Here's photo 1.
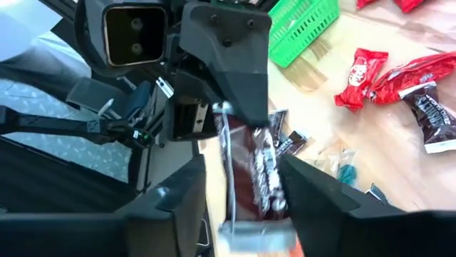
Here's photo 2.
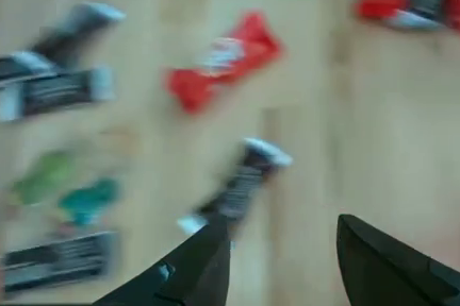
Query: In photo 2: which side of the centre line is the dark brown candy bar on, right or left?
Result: Left.
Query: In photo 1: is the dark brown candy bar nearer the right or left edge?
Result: Right.
